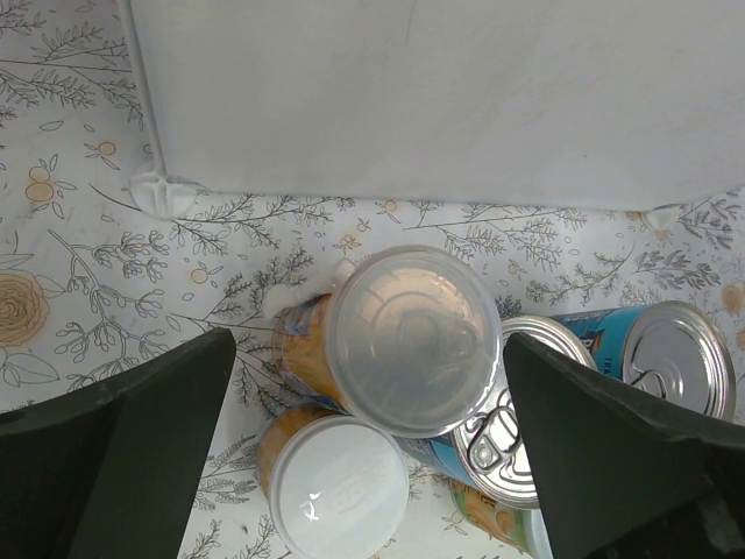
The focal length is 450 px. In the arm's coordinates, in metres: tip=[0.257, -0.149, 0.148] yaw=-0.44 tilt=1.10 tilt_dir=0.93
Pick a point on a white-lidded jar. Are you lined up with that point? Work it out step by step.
White-lidded jar: at (338, 488)
Going straight down, the gripper lands at: (363, 342)
Error right in the picture ≈ 0.012 m (measured parallel to the ground, though from here the point appears left of the landing spot)
Error up in the picture ≈ -0.062 m
Picture right, in the arm's axes = (cos(yaw), sin(yaw)) = (cos(-0.44), sin(-0.44)) = (0.905, -0.426)
Picture up, in the arm's axes = (-sin(yaw), cos(yaw)) = (0.426, 0.905)
Move = error right × picture right + error up × picture up = 0.012 × (0.905, -0.426) + (-0.062) × (0.426, 0.905) = (-0.016, -0.061) m
Goal = tip + move = (0.257, -0.149) + (-0.016, -0.061) = (0.241, -0.210) m
Distance to move = √((-0.016)² + (-0.061)²) = 0.063 m
Lined up (within 0.02 m)? 0.063 ≥ 0.02, so no
